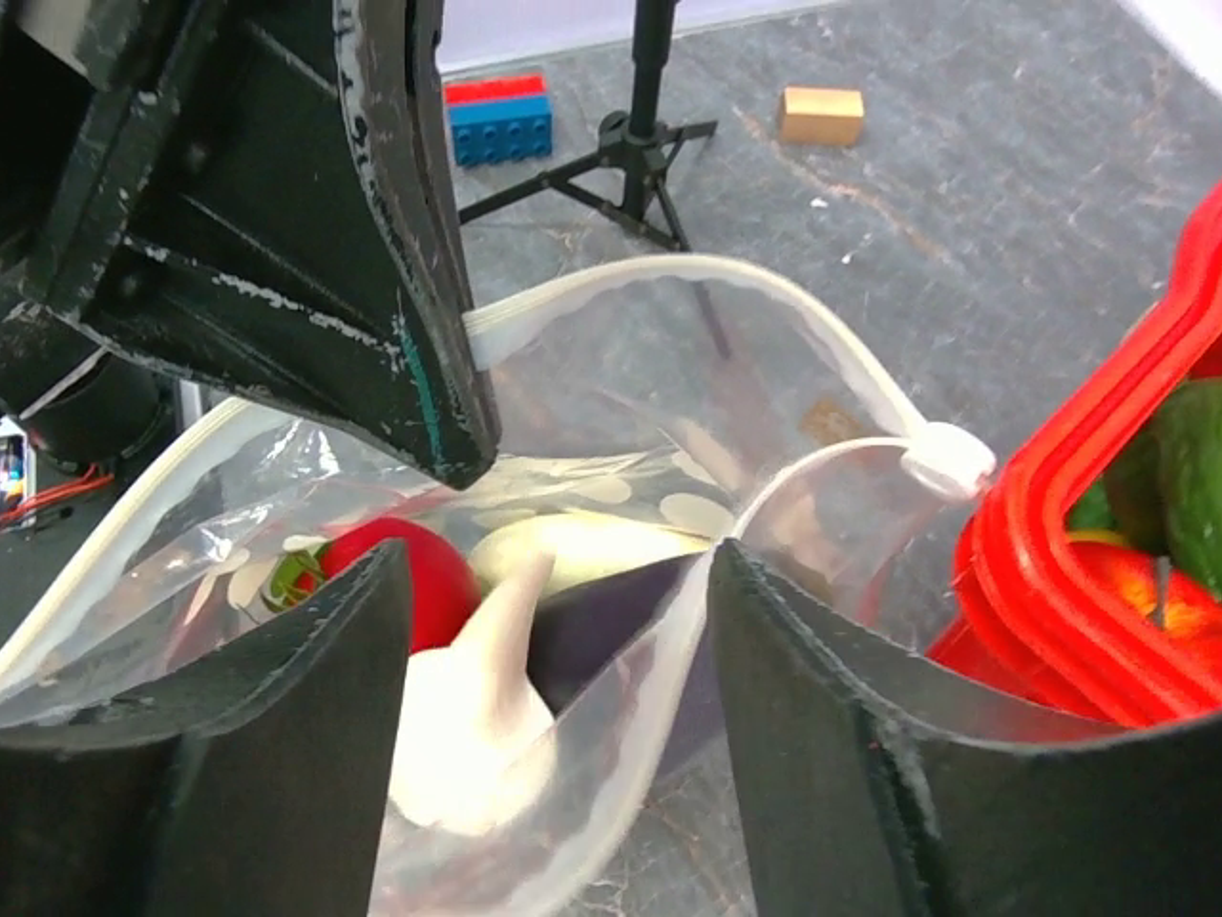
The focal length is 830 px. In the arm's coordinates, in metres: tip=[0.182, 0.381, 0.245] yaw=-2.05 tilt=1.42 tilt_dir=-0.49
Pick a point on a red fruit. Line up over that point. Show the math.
Red fruit: at (1200, 625)
Going straight down, the gripper lands at: (548, 778)
Offset right in the picture: about 0.170 m
Offset up in the picture: about 0.011 m
Picture right, in the arm's axes = (cos(yaw), sin(yaw)) = (cos(-2.05), sin(-2.05)) = (-0.461, -0.887)
Picture up, in the arm's axes = (-sin(yaw), cos(yaw)) = (0.887, -0.461)
Move = offset right * picture right + offset up * picture up = 0.170 * (-0.461, -0.887) + 0.011 * (0.887, -0.461) = (-0.069, -0.156) m
Goal = tip + move = (0.182, 0.381) + (-0.069, -0.156) = (0.113, 0.225) m
Distance to move = sqrt((-0.069)^2 + (-0.156)^2) = 0.171 m
Lined up before the move (within 0.02 m)? 0.171 >= 0.02, so no
